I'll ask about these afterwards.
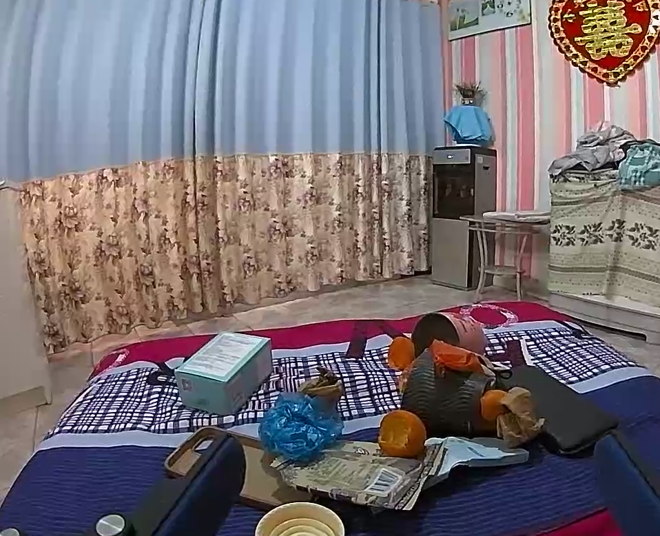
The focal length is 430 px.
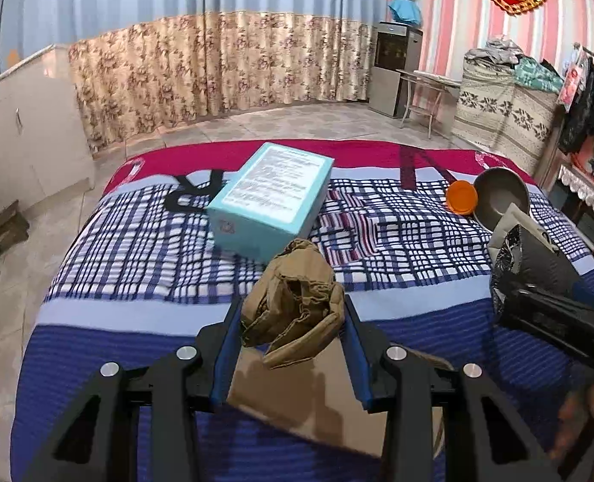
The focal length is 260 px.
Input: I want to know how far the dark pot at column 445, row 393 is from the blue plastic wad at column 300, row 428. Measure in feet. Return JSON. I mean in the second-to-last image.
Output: {"estimate_ft": 0.4}
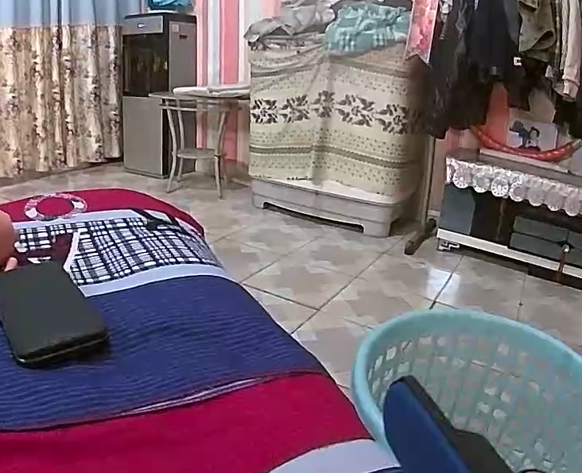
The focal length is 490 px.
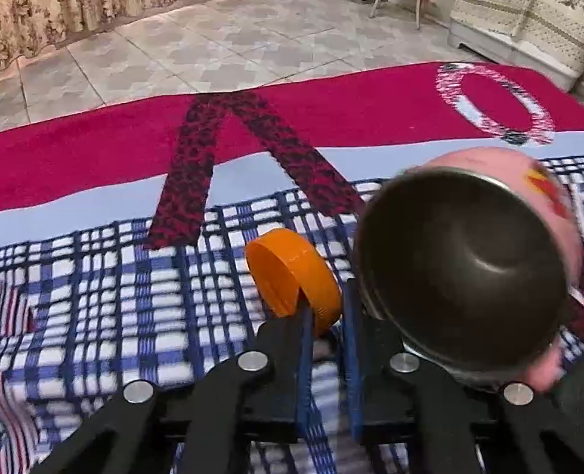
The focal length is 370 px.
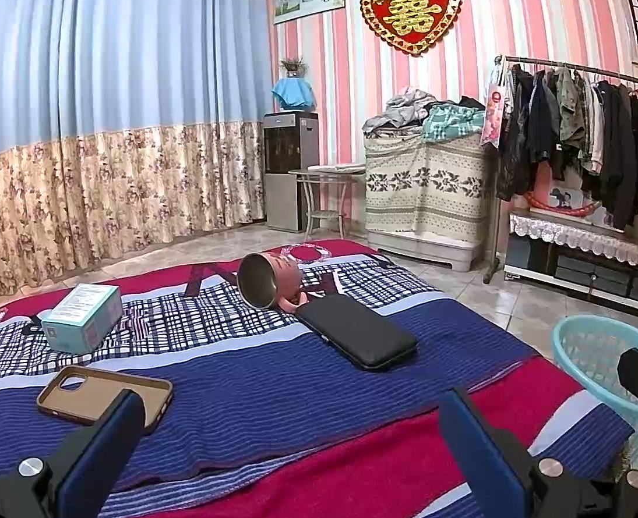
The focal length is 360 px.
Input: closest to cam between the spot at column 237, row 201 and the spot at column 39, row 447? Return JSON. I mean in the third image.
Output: {"estimate": "spot at column 39, row 447"}
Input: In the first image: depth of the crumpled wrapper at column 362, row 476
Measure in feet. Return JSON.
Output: {"estimate_ft": 0.9}
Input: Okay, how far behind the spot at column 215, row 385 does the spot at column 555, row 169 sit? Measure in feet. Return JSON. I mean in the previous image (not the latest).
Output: {"estimate_ft": 0.4}
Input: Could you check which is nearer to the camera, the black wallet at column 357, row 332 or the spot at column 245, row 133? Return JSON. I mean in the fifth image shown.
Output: {"estimate": "black wallet at column 357, row 332"}
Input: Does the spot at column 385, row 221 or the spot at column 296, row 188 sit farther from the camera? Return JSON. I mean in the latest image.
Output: {"estimate": "spot at column 296, row 188"}
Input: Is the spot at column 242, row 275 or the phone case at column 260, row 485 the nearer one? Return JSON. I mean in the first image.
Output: {"estimate": "phone case at column 260, row 485"}
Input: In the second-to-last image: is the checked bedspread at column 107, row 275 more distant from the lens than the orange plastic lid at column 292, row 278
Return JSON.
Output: {"estimate": true}
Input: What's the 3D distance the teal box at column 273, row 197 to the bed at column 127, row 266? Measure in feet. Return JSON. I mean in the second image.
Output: {"estimate_ft": 0.4}
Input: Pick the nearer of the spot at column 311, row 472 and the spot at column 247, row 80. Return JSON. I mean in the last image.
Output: {"estimate": "spot at column 311, row 472"}
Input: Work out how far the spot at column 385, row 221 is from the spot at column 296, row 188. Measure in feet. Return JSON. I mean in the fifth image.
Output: {"estimate_ft": 3.0}
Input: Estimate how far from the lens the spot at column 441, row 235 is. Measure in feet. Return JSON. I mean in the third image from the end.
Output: {"estimate_ft": 6.9}
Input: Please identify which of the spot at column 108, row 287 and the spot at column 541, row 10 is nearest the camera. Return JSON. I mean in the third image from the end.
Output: {"estimate": "spot at column 108, row 287"}
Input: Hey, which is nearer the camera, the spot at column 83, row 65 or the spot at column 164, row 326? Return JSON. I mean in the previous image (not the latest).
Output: {"estimate": "spot at column 164, row 326"}
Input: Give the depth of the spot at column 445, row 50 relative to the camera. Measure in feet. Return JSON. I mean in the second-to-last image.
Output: {"estimate_ft": 5.3}
